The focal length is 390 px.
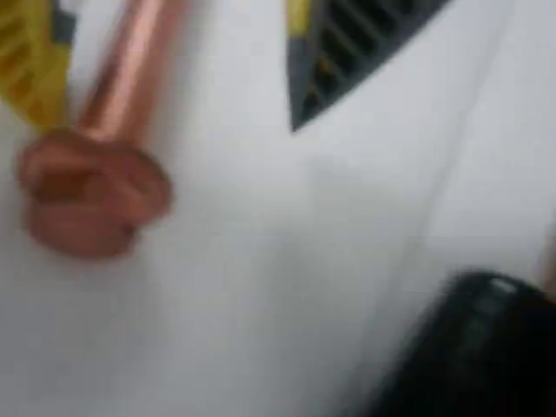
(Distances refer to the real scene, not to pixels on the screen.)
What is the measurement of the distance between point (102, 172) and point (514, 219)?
0.351 feet

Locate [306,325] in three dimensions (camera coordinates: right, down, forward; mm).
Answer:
(13, 42, 135)

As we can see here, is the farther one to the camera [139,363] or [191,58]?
[139,363]

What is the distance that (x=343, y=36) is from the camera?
86mm

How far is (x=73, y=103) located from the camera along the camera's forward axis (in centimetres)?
12.2

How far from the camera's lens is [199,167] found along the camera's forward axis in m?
0.125

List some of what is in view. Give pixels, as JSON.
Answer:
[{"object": "black sleeve", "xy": [469, 348]}, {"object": "bolt", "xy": [88, 192]}]

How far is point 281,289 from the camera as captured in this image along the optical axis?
133 millimetres

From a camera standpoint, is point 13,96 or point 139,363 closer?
point 13,96

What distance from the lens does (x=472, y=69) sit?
0.312 ft

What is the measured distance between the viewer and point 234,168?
0.122 metres

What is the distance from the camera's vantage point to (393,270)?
0.391 feet

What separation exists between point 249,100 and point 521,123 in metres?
0.070

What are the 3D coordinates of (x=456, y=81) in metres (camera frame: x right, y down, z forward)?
(0.046, -0.030, 0.097)

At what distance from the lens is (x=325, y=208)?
11.8 centimetres

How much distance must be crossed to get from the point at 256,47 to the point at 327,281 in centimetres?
7.4

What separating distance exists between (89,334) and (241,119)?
10.2 centimetres
